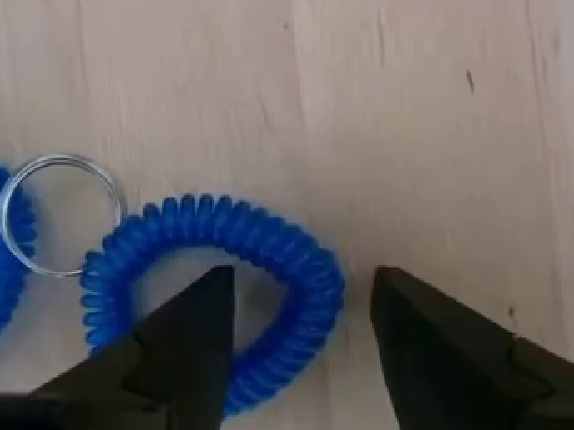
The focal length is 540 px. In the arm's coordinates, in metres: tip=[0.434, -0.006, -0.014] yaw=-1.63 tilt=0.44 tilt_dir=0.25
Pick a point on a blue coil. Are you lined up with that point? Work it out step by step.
Blue coil: at (279, 249)
Spot straight below the gripper: (306, 294)
Offset right in the image ≈ -0.004 m
Offset up in the image ≈ 0.010 m
Image right, in the arm's axes = (cos(yaw), sin(yaw)) = (cos(-1.63), sin(-1.63)) = (-0.059, -0.998)
Image up, in the arm's axes = (-sin(yaw), cos(yaw)) = (0.998, -0.059)
Move = offset right × image right + offset up × image up = -0.004 × (-0.059, -0.998) + 0.010 × (0.998, -0.059) = (0.010, 0.003) m
Target = tip + move = (0.434, -0.006) + (0.010, 0.003) = (0.444, -0.003) m
Length of the move = √(0.010² + 0.003²) = 0.010 m
Lined up (within 0.02 m)? 0.010 < 0.02, so yes
